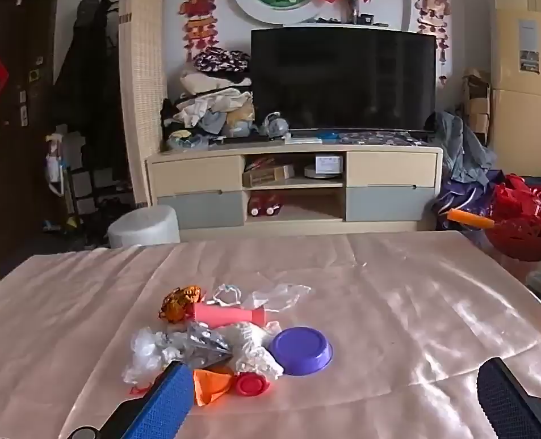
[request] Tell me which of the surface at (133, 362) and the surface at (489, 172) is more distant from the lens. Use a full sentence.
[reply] Comparing the surface at (133, 362) with the surface at (489, 172), the object at greater depth is the surface at (489, 172).
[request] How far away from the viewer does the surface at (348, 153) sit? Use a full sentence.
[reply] In this image, the depth of the surface at (348, 153) is roughly 160.0 cm.
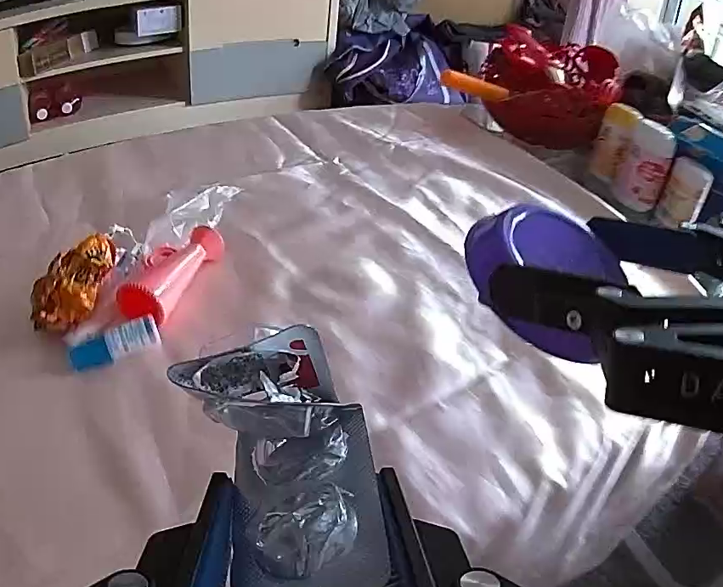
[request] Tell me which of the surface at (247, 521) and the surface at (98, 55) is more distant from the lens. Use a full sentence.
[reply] Comparing the surface at (247, 521) with the surface at (98, 55), the object at greater depth is the surface at (98, 55).
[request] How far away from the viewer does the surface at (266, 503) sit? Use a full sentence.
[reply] In this image, the depth of the surface at (266, 503) is roughly 10.8 cm.
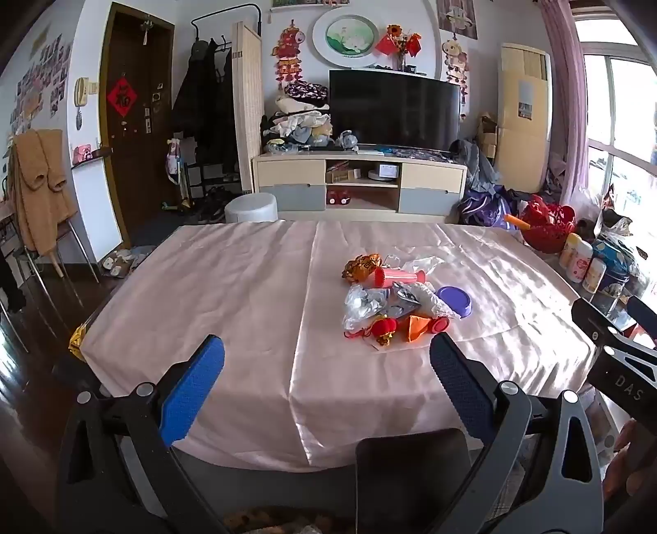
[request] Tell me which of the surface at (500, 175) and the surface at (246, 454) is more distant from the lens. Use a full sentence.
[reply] Comparing the surface at (500, 175) with the surface at (246, 454), the object at greater depth is the surface at (500, 175).
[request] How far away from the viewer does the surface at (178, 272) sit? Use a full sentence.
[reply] In this image, the depth of the surface at (178, 272) is roughly 46.7 cm.
